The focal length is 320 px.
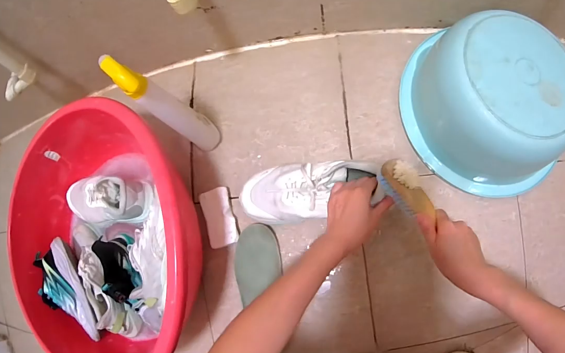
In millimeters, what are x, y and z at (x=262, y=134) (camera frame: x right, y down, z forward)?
(-41, -82, 624)

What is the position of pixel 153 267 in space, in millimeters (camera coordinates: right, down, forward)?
(-227, 146, 501)

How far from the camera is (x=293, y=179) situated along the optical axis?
1.715ft

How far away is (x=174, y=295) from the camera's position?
401mm

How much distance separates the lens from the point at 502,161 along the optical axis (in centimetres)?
44.3

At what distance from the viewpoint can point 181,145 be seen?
0.648 meters

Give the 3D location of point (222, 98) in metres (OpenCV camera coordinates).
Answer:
(-0.131, -0.162, 0.656)

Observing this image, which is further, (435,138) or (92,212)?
(92,212)

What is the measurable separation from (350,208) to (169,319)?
0.302 meters

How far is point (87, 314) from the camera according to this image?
0.537m

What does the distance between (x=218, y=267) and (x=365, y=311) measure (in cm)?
28.9

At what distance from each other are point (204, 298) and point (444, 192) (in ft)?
1.684

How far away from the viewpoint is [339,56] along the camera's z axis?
61.6cm

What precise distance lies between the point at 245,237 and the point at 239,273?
0.068 m

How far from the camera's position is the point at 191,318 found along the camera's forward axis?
596 mm

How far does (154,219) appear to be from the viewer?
20.70 inches

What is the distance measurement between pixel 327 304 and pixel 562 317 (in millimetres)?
398

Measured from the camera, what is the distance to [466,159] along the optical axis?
50.2cm

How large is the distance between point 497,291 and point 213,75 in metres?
0.655
